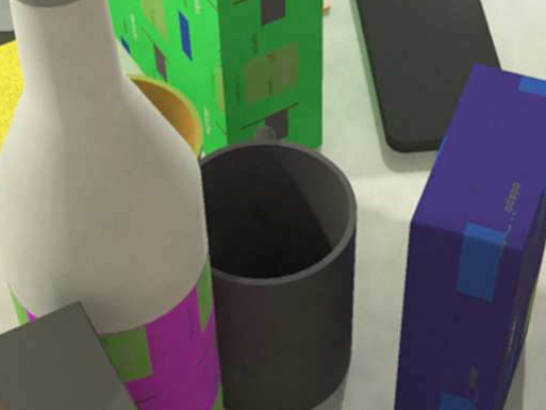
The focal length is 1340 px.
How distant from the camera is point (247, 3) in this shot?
2.047 ft

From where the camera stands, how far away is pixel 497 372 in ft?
1.731

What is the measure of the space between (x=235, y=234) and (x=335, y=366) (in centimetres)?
7.8

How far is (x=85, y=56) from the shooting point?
40.6cm

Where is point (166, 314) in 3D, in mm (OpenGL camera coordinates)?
(-38, -39, -482)

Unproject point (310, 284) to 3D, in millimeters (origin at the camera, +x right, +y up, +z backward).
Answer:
(15, -33, -552)

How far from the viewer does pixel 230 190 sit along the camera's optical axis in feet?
2.004

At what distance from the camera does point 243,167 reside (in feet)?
1.976

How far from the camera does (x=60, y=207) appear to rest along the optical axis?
1.436 feet

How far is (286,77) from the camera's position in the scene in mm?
676

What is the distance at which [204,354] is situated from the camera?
52.6 centimetres

